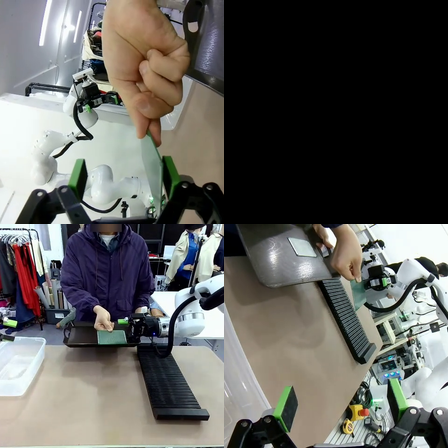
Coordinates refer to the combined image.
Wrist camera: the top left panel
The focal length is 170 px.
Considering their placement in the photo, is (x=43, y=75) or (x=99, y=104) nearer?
(x=99, y=104)

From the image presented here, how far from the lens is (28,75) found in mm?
2635

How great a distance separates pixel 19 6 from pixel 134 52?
246.5cm

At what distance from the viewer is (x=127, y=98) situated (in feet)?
0.620

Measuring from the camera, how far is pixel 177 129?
1.829 feet

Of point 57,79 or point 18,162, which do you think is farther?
point 57,79

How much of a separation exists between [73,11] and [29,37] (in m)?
2.191

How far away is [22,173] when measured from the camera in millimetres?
2306

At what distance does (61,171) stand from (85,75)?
6.489 ft

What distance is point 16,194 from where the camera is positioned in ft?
8.219

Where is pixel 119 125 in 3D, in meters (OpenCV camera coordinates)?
(0.081, 0.155, 1.890)

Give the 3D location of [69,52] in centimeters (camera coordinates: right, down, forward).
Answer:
(-125.1, -172.5, 458.7)

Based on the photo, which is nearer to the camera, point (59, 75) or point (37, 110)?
point (37, 110)

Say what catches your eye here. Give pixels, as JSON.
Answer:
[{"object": "PCB", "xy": [153, 173]}]

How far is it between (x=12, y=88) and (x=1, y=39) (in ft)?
2.630

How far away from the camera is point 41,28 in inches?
102.71

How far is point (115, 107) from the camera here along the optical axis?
86.32 inches

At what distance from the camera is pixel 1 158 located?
2.220 metres
